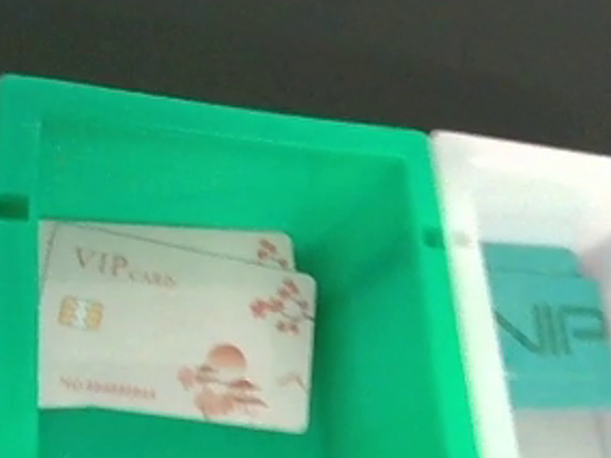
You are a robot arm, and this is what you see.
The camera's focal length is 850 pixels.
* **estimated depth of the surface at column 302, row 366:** 27.7 centimetres
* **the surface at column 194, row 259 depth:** 27.7 centimetres
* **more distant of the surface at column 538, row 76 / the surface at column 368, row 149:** the surface at column 538, row 76
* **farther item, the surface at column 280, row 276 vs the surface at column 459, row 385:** the surface at column 280, row 276
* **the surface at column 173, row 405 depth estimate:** 25.8 centimetres
